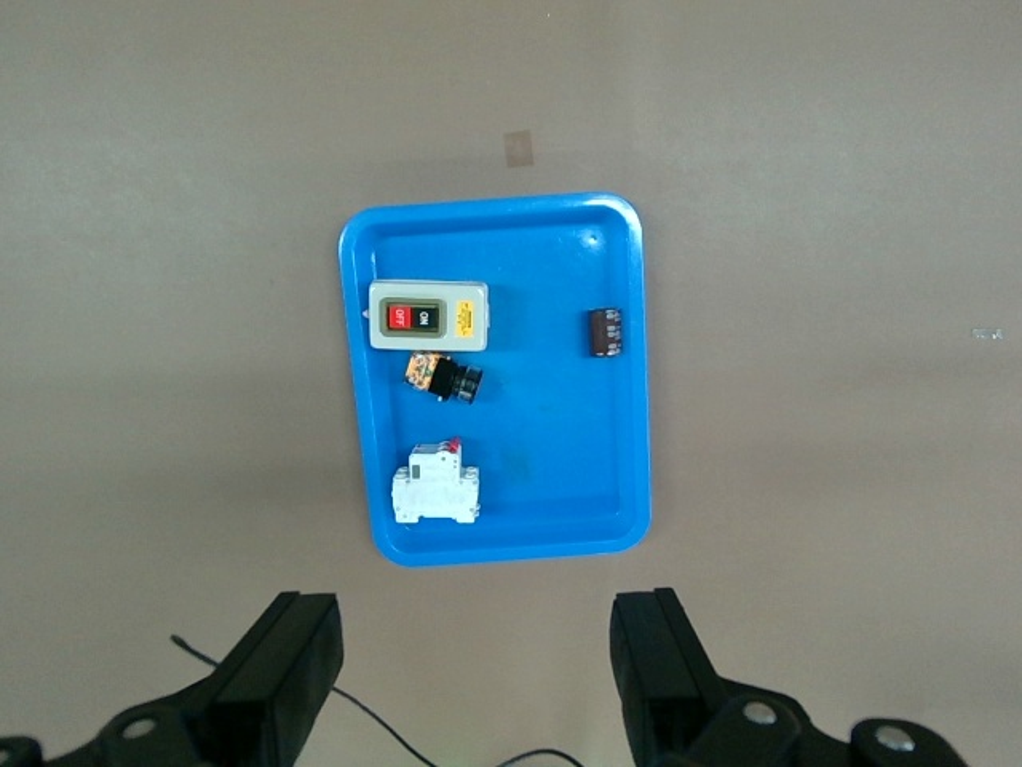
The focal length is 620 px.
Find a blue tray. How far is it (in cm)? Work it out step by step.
Pixel: (554, 427)
Opposite edges: (487, 200), (512, 560)
Span in the image = sqrt((512 - 487)^2 + (560 - 200)^2) = 361 px
True span: about 33.3 cm
Distance = focal length * true span / span in the image = 620 * 33.3 / 361 = 57.2 cm
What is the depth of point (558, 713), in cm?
66.2
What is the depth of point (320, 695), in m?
0.164
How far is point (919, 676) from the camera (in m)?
0.661
